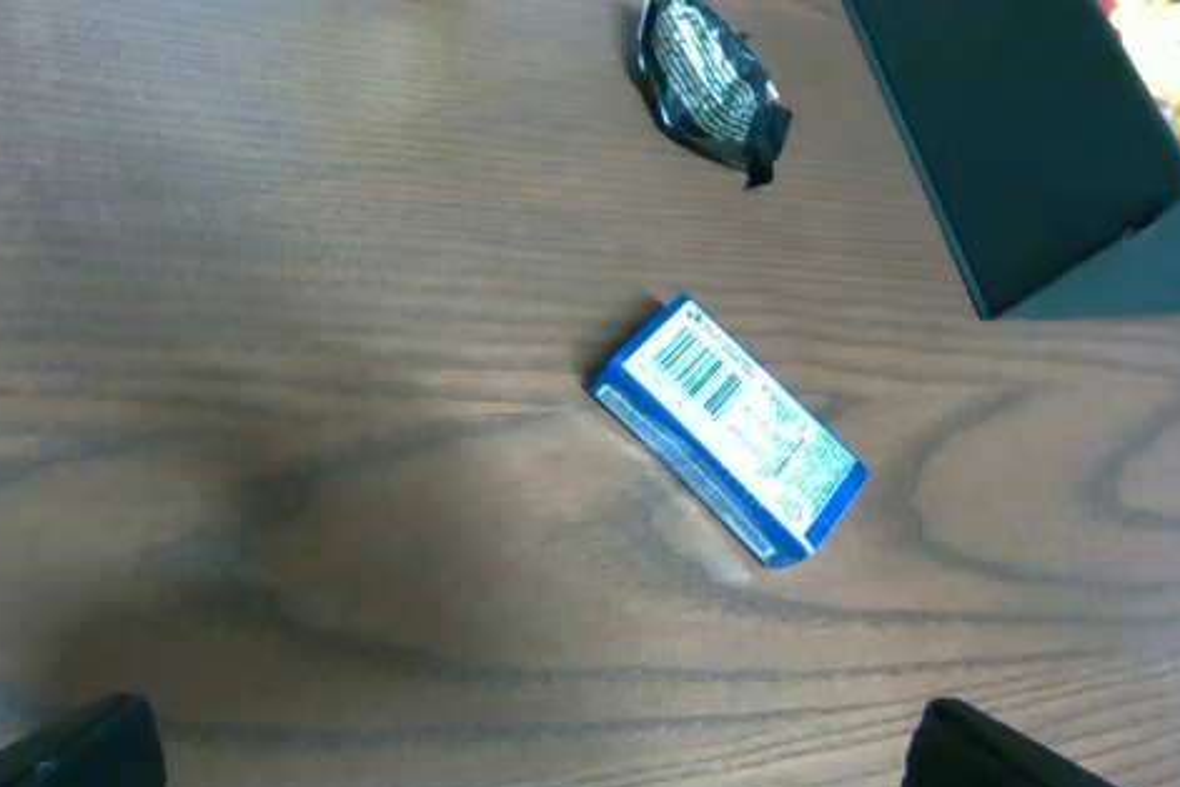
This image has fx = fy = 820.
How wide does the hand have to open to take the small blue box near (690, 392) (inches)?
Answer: approximately 1.6 in
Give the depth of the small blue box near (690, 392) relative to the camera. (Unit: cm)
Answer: approximately 22.5 cm
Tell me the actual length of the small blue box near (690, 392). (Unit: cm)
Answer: approximately 7.4 cm
